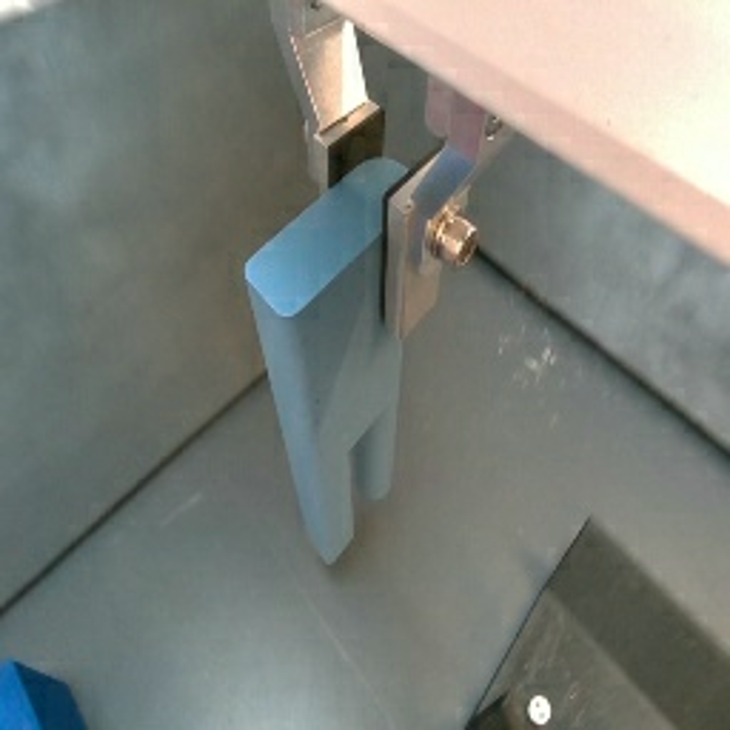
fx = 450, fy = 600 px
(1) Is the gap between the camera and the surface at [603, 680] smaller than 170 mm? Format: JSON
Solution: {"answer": false}
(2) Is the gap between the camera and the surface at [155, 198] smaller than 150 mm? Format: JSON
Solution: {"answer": false}
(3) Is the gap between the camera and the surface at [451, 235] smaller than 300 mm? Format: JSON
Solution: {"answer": true}
